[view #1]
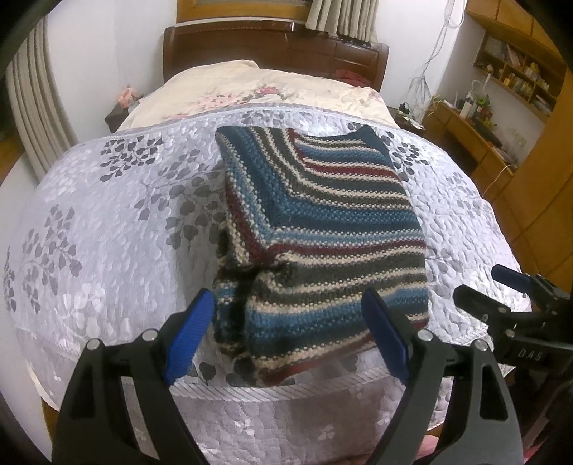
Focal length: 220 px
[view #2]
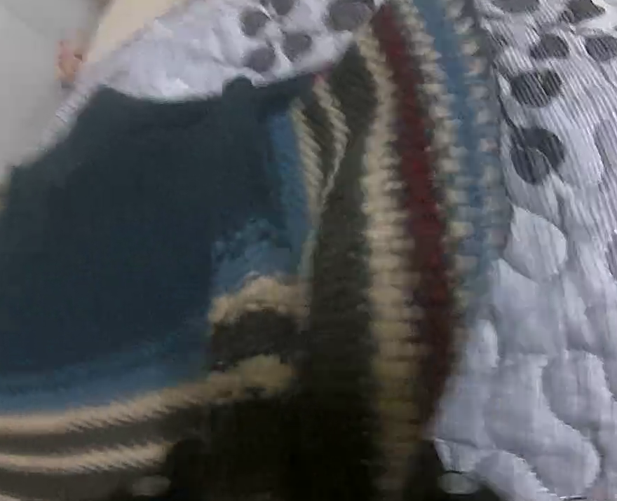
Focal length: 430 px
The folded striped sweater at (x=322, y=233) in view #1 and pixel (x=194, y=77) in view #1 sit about 58.6 in from each other.
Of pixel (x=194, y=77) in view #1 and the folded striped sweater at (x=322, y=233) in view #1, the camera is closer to the folded striped sweater at (x=322, y=233) in view #1.
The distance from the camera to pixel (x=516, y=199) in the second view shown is 4.8 in.
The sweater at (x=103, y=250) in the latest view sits 6.9 in from the camera.
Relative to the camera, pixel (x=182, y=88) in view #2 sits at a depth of 8.7 in.
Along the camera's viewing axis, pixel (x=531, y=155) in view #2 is 4.8 in out.
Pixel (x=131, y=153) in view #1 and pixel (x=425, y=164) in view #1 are 26.9 in apart.
